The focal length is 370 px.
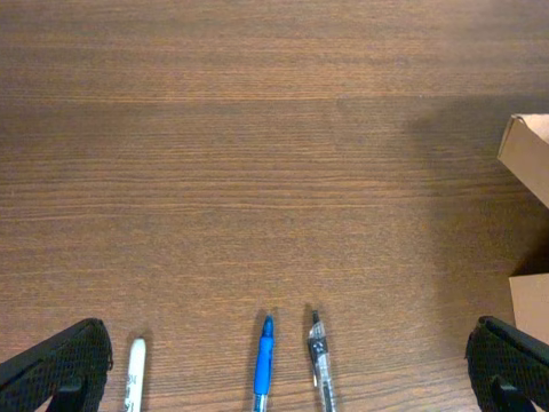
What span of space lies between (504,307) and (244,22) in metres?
0.35

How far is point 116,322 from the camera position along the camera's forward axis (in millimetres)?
299

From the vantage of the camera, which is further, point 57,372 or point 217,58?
point 217,58

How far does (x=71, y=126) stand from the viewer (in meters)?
0.34

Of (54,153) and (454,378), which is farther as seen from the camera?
(54,153)

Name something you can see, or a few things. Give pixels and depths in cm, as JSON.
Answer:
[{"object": "blue pen", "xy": [263, 361], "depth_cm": 28.1}, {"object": "dark pen", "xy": [320, 357], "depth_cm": 28.4}, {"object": "white-and-black marker", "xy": [135, 365], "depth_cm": 28.3}]

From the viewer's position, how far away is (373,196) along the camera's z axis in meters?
0.32

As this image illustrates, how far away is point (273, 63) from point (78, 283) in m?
0.26

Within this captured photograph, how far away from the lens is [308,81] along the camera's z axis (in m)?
0.35

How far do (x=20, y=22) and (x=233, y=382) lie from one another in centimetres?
38.9

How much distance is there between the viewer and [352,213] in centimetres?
31.9

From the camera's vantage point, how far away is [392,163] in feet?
1.08

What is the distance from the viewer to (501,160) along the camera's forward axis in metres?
0.31

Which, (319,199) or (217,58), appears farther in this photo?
(217,58)

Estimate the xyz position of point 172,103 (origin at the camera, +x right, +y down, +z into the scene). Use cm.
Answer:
(-9.4, -9.4, 34.7)

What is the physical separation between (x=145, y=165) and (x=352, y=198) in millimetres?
184

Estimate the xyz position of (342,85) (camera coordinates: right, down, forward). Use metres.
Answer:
(0.065, -0.115, 0.351)

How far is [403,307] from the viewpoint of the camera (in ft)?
0.98
